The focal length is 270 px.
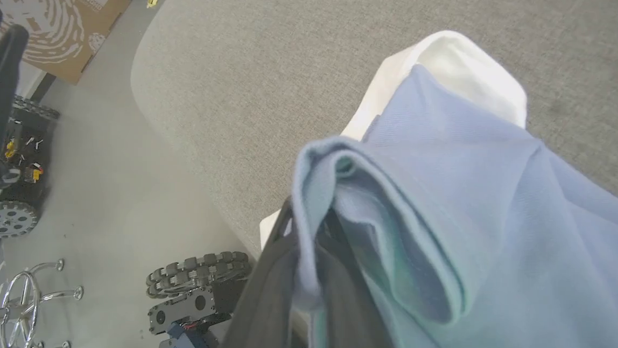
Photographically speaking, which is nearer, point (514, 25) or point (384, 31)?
point (514, 25)

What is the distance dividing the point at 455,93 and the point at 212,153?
8.90 inches

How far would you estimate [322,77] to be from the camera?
222 mm

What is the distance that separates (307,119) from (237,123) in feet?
0.269

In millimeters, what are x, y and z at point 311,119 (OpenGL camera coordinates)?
(2, 45, -220)

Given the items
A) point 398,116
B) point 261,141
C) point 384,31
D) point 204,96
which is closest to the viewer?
point 398,116

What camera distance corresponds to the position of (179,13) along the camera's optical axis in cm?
35.8

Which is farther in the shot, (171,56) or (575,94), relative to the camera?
(171,56)

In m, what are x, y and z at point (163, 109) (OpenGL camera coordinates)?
(-0.187, 0.083, -0.334)

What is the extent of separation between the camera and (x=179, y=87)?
32.1 centimetres

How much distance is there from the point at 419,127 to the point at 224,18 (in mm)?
274

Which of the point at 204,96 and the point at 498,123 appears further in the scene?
the point at 204,96

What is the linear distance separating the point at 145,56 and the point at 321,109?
1.039 feet

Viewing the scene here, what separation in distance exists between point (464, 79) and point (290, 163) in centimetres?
13.3

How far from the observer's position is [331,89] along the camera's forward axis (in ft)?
0.709

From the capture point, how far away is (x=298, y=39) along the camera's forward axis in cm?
24.3

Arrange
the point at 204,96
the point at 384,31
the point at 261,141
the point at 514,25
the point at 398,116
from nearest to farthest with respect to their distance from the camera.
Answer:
the point at 398,116 < the point at 514,25 < the point at 384,31 < the point at 261,141 < the point at 204,96

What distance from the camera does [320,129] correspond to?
0.704 ft

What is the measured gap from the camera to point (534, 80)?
6.26 inches

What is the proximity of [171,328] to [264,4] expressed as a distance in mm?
525

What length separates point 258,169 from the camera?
9.54 inches

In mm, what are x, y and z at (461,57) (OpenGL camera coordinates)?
(87, 66, -153)

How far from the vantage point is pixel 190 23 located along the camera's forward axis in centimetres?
33.7
